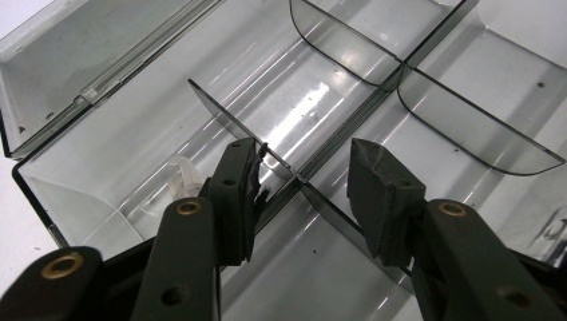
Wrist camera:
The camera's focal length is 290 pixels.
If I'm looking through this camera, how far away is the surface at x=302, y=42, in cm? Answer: Roughly 15 cm from the viewpoint.
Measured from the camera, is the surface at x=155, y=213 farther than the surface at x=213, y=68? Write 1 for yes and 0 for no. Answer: 0
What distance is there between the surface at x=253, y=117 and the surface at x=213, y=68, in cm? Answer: 4 cm or so.
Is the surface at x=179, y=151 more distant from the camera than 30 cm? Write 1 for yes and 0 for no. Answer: 0
